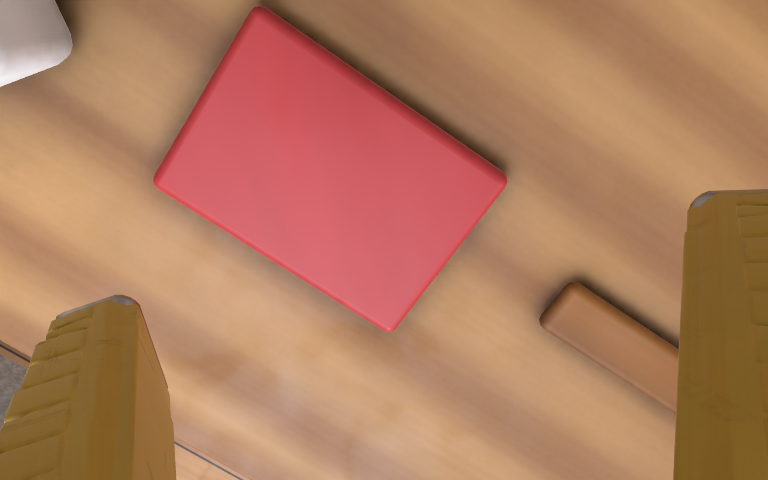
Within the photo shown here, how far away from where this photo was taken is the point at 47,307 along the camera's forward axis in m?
0.285

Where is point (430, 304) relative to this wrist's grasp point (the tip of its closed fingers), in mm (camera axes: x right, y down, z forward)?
(11, 11, 110)

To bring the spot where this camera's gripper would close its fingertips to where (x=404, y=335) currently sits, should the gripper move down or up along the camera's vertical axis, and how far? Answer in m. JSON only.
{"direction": "down", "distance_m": 0.023}

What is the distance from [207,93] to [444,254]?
0.099 metres

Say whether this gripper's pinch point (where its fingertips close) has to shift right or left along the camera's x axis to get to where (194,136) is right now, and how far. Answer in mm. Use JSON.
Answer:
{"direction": "left", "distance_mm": 72}

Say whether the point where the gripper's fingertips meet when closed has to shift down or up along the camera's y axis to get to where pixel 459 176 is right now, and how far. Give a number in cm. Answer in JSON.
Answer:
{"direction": "up", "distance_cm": 3.6}

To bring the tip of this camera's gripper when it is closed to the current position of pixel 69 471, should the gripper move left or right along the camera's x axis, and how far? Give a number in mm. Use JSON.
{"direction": "left", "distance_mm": 50}

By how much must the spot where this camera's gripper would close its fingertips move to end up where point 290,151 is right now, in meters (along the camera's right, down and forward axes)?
(-0.039, -0.044, 0.083)

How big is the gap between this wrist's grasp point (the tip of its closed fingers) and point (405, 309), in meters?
0.103

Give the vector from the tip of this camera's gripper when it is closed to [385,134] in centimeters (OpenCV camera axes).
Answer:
(-0.6, -5.0, 8.0)

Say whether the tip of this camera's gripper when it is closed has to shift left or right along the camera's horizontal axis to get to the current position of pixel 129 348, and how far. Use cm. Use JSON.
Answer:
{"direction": "left", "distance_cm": 5.6}

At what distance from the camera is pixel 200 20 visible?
0.245 meters

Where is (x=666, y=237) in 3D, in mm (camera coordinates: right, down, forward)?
(102, -1, 265)

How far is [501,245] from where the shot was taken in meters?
0.268

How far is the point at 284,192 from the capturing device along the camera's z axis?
25.6cm

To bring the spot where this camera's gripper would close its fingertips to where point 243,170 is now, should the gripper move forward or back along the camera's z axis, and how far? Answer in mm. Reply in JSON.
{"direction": "forward", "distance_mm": 86}

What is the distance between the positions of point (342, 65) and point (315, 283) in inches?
3.12

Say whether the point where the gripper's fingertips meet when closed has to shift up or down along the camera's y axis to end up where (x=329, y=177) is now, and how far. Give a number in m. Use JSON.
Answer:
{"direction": "up", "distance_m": 0.036}

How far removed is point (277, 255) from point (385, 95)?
0.229 feet

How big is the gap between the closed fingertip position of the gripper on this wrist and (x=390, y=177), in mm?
92
